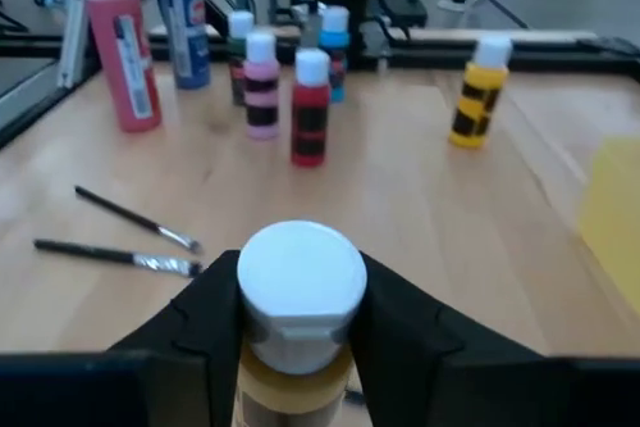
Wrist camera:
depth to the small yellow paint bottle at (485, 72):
0.362 m
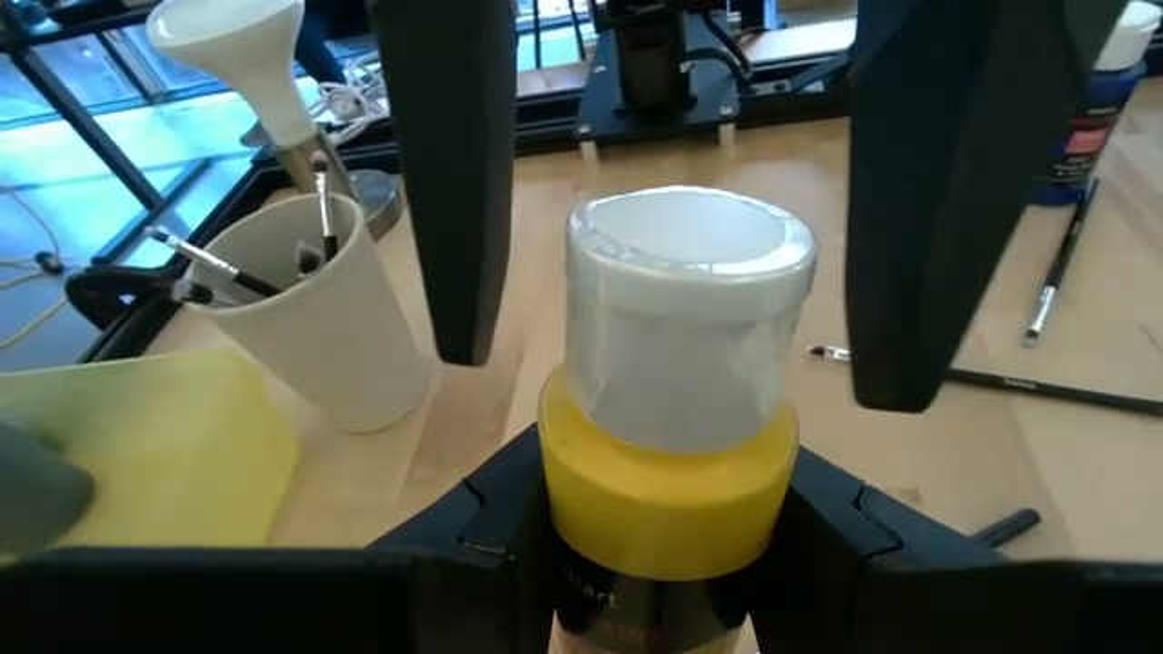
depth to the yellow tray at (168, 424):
0.343 m
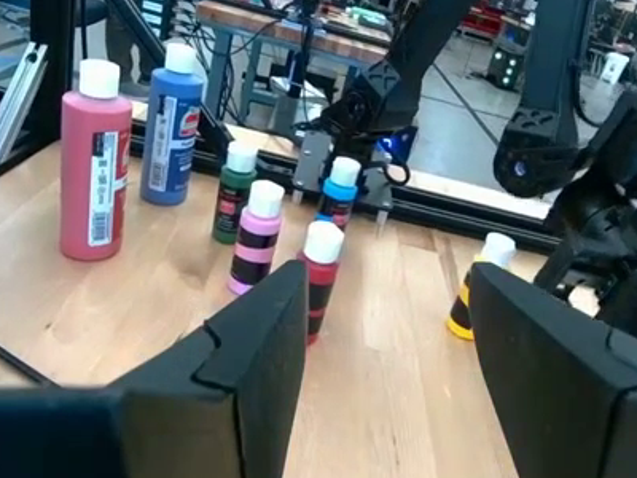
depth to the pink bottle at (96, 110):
0.379 m
